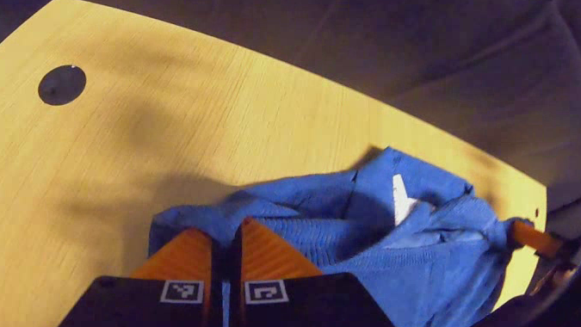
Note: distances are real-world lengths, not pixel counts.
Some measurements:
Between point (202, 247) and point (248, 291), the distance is 4cm.
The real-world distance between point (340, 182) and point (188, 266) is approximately 16cm.
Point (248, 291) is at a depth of 8cm.
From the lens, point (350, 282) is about 9cm away.
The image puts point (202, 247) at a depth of 11cm.
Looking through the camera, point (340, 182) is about 23cm away.
